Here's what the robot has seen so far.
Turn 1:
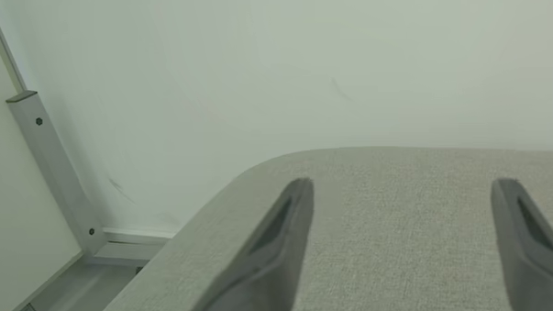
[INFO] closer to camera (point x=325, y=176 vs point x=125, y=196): point x=325, y=176
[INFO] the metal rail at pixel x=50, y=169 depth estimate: 32.5 in
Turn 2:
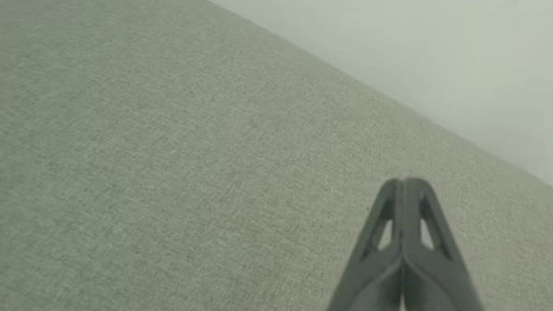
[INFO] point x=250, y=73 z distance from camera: 13.8 in
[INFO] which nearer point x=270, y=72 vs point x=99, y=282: point x=99, y=282
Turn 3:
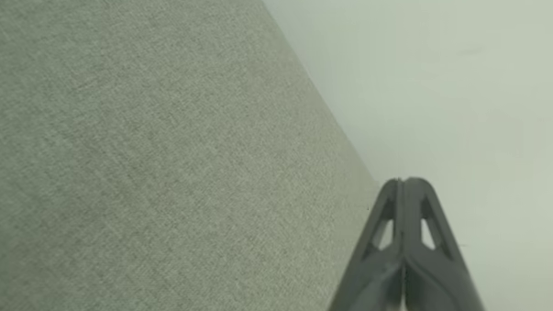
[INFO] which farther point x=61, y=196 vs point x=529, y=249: point x=529, y=249
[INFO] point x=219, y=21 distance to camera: 11.7 in
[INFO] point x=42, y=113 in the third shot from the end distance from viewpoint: 31.7 in
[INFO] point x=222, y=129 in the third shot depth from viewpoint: 9.9 in
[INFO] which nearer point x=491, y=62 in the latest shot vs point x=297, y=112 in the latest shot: point x=297, y=112 in the latest shot
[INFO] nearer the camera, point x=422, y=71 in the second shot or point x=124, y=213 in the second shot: point x=124, y=213 in the second shot
